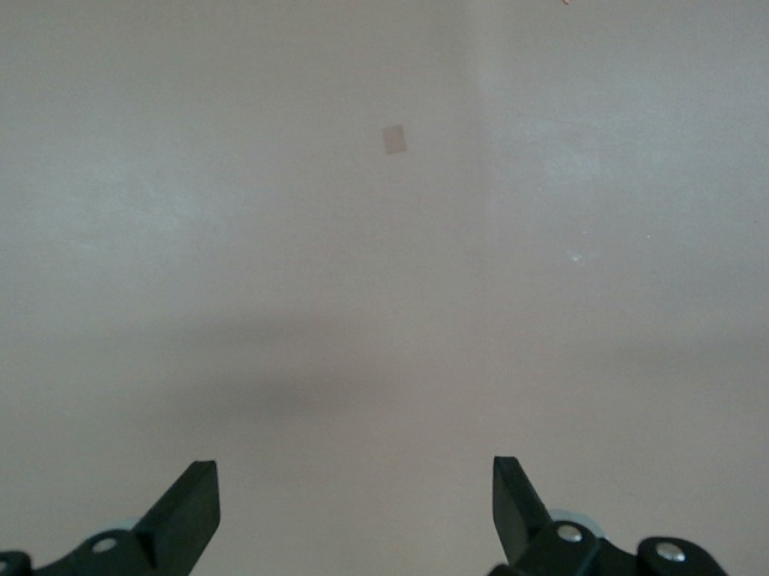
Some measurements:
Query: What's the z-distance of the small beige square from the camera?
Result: Around 52.3 cm
